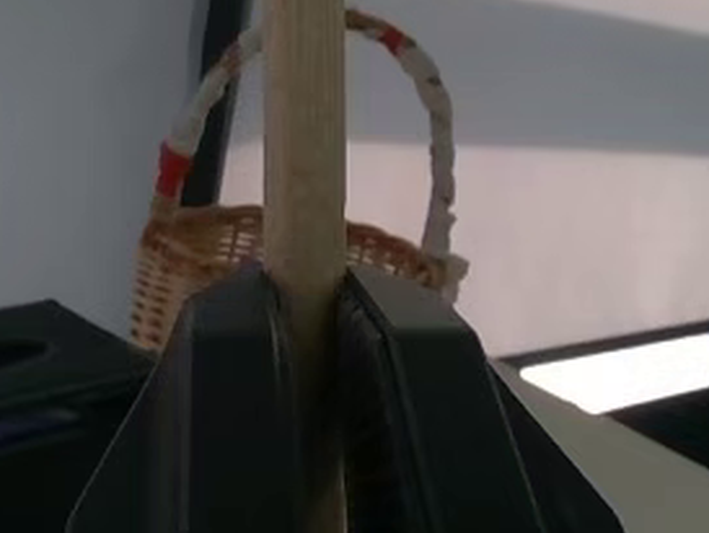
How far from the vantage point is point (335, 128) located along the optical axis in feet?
0.320

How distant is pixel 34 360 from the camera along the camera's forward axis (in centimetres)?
48.1

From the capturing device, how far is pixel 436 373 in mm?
76

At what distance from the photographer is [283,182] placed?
0.317 feet

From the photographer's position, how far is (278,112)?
9.6cm

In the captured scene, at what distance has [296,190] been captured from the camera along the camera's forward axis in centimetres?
9.6

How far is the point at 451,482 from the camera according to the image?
6.8cm

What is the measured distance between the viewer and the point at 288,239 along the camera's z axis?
0.096 m

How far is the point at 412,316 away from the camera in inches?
3.26
